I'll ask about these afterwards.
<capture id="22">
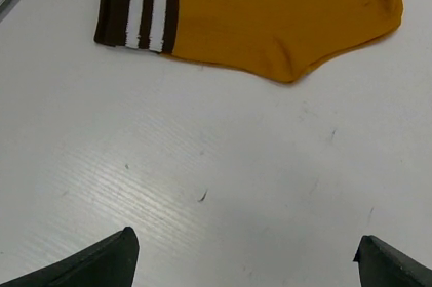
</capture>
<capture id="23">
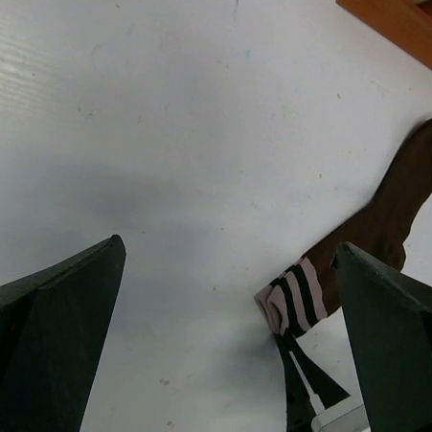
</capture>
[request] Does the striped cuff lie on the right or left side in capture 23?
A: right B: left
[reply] A: right
